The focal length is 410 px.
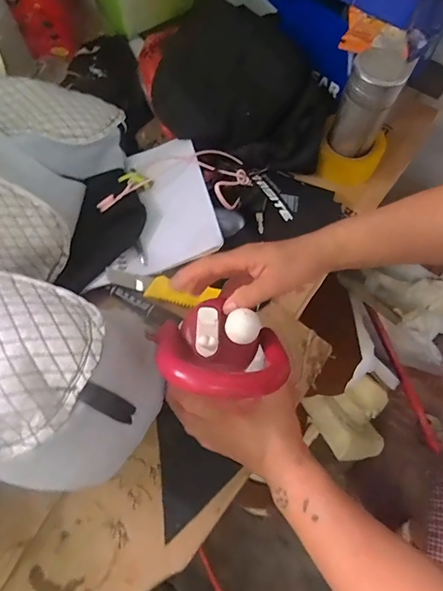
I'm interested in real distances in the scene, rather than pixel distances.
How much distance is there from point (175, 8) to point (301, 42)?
0.22 meters

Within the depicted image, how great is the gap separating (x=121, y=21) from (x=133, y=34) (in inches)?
0.99

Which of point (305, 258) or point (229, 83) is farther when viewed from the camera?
point (229, 83)

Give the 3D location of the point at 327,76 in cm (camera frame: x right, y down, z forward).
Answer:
(17.6, -36.3, 63.3)

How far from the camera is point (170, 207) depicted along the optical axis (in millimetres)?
591

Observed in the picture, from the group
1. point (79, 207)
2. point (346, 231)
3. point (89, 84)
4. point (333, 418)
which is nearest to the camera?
point (346, 231)

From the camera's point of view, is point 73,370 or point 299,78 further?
point 299,78

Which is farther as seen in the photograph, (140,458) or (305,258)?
(140,458)

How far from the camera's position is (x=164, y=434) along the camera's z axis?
1.690 feet

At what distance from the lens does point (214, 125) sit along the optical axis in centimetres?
62.9

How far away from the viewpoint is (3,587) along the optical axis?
48.1 cm

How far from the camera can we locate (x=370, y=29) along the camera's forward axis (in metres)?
0.52

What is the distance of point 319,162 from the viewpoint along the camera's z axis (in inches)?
24.32

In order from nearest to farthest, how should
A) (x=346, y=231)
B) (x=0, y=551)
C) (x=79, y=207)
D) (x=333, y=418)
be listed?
(x=346, y=231) < (x=0, y=551) < (x=79, y=207) < (x=333, y=418)

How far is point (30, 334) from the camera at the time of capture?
0.33 m

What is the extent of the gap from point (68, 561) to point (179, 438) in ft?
0.52

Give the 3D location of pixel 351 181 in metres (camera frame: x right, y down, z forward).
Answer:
(0.208, -0.182, 0.626)

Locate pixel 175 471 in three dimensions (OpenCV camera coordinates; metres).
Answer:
(-0.048, 0.192, 0.501)

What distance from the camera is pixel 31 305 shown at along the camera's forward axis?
350mm

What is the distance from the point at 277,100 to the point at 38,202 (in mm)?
376

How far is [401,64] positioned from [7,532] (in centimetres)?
71.4

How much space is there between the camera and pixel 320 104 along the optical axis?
2.025ft

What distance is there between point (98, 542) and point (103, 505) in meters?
0.03
